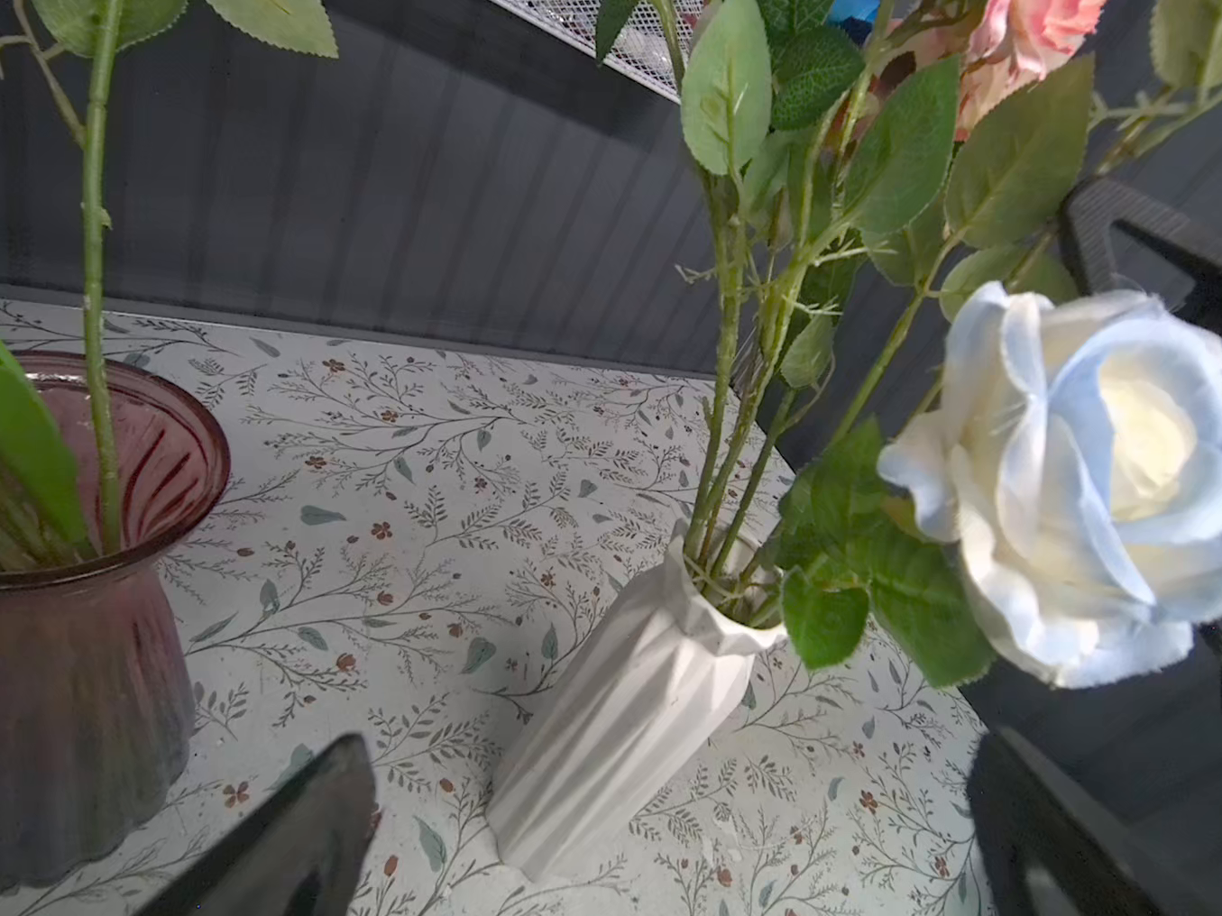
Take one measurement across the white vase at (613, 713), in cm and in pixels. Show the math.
True size ≈ 7.3 cm
Edge pixels: (566, 671), (677, 770)
Apparent size = √((677 − 566)² + (770 − 671)²) = 149 px
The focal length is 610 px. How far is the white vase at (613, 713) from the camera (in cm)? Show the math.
Distance from the camera = focal length × true size ÷ apparent size = 610 × 7.3 ÷ 149 = 29.9 cm
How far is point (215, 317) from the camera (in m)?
0.56
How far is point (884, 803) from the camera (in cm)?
55.5
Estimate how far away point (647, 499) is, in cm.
69.6
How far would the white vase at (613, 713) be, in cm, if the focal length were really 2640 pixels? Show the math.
Distance from the camera = focal length × true size ÷ apparent size = 2640 × 7.3 ÷ 149 = 129.3 cm
